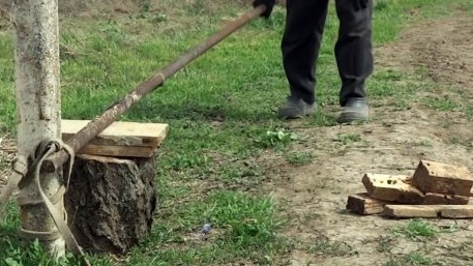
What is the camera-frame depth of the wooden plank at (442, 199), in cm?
367.0
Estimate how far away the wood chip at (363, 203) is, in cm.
366.8
